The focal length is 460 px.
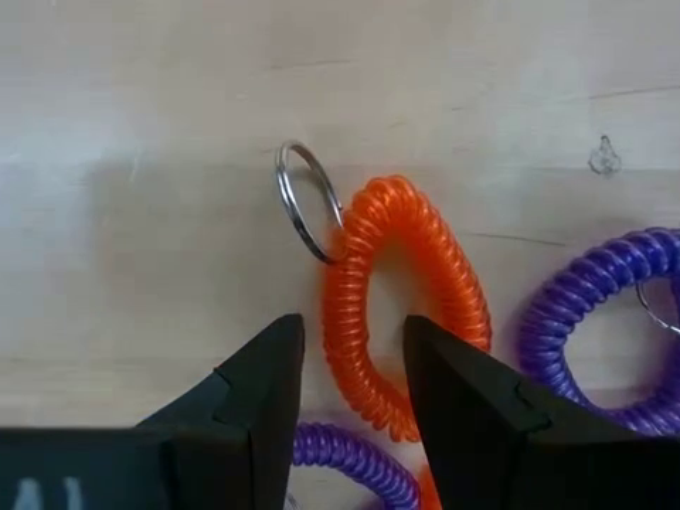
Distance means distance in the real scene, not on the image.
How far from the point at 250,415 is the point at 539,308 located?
69mm

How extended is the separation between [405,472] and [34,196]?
105 mm

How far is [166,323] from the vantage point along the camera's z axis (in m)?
0.100

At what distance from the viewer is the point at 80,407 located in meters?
0.106

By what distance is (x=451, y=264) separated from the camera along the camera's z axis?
0.093 m

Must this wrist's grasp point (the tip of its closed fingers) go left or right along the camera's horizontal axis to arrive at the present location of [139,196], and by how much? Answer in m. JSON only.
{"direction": "left", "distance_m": 0.046}

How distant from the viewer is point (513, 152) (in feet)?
0.305

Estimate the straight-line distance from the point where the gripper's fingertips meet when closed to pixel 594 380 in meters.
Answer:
0.057

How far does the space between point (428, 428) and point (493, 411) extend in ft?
0.089

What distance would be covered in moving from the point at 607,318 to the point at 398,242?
0.053m

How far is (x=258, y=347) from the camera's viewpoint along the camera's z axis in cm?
8.4

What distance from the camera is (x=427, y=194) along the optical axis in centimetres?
9.5

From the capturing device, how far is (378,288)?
100 millimetres

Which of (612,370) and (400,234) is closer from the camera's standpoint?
(400,234)

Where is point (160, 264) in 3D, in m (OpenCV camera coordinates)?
(-0.038, 0.002, 0.096)

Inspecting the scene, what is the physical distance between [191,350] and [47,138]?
5.3 cm

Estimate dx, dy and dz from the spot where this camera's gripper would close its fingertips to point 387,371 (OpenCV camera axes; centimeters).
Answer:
(0.6, 0.7, -0.3)

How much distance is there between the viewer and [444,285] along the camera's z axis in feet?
0.312

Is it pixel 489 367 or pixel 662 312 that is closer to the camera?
pixel 489 367

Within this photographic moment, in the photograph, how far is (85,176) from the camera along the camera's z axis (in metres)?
0.089

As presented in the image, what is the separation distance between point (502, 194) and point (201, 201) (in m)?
0.061

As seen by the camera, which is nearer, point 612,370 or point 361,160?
point 361,160

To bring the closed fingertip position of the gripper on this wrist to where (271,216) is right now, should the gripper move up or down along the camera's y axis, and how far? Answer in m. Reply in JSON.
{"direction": "up", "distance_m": 0.028}

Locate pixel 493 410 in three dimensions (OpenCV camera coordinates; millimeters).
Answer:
(22, 22, 66)

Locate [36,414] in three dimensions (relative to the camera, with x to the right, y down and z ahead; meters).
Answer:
(-0.073, 0.038, 0.106)
